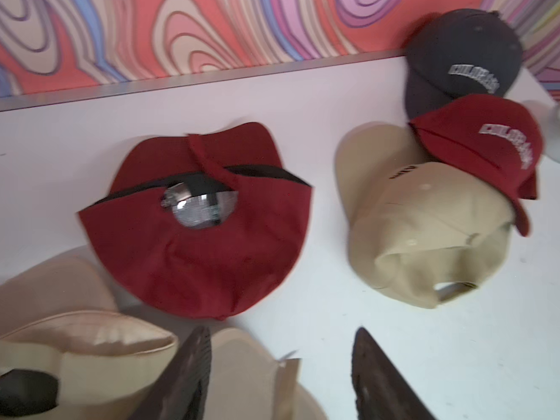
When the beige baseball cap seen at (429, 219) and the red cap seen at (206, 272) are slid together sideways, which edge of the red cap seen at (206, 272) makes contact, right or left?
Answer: right
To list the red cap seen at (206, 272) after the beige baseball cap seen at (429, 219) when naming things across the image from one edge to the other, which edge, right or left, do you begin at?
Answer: right
